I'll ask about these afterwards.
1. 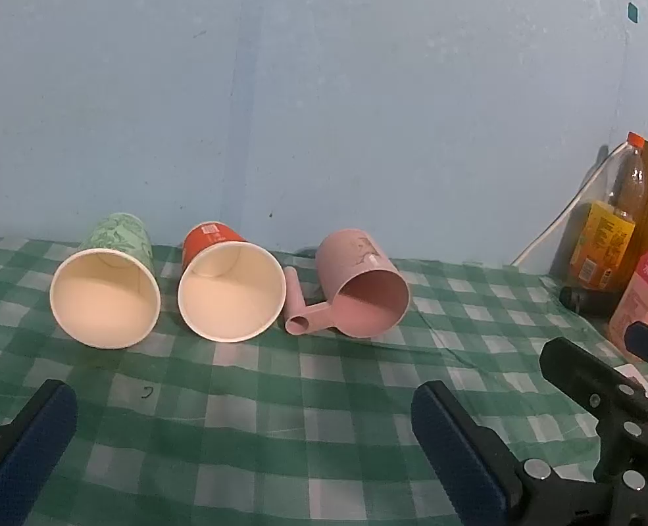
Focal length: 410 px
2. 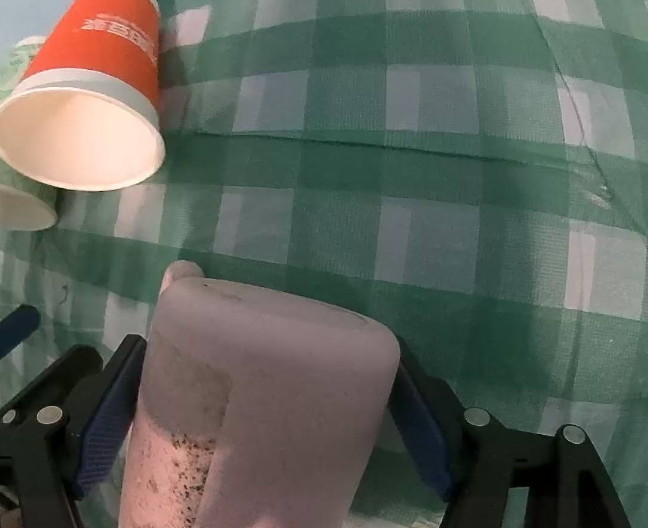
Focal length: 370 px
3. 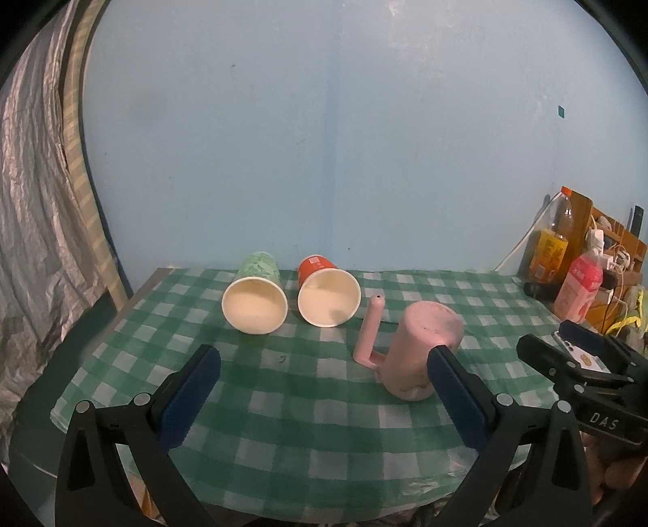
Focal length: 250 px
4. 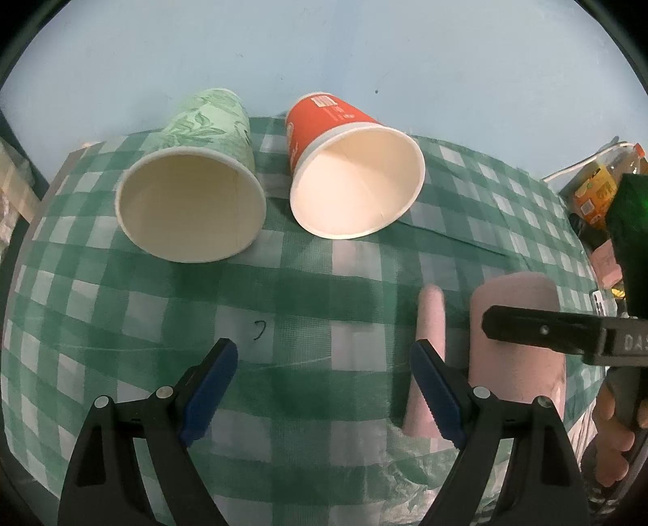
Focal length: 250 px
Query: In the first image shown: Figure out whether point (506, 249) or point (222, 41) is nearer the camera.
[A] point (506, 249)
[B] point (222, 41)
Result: B
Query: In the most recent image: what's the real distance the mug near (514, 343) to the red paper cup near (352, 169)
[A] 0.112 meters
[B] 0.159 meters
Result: B
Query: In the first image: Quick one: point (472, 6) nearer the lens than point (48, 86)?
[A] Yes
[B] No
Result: B
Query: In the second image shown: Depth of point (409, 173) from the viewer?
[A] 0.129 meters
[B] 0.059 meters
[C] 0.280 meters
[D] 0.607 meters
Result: A
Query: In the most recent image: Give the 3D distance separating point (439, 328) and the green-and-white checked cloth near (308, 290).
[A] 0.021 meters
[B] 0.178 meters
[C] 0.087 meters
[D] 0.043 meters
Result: C
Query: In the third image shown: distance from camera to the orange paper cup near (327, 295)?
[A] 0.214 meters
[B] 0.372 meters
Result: B
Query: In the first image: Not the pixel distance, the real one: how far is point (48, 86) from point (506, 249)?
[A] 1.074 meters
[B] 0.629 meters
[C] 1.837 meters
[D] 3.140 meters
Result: B
